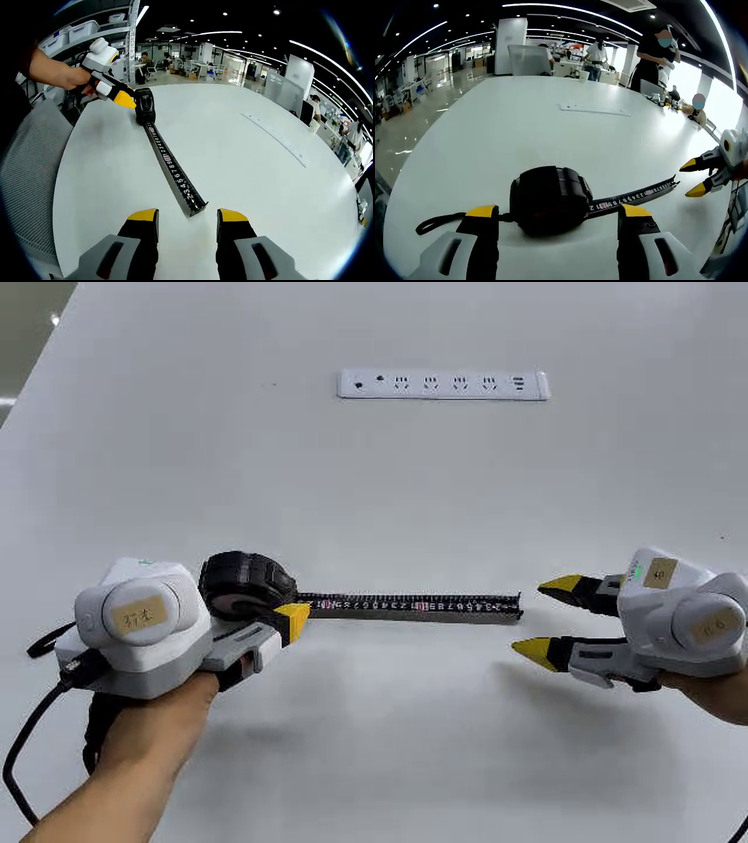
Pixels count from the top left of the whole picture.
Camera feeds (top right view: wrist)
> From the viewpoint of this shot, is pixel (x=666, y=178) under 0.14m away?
no
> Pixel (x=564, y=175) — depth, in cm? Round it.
12cm
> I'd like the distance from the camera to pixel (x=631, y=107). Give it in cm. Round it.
60cm
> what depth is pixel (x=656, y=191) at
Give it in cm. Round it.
19cm
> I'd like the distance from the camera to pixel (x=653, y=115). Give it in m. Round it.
0.60m
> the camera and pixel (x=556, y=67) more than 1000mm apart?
yes
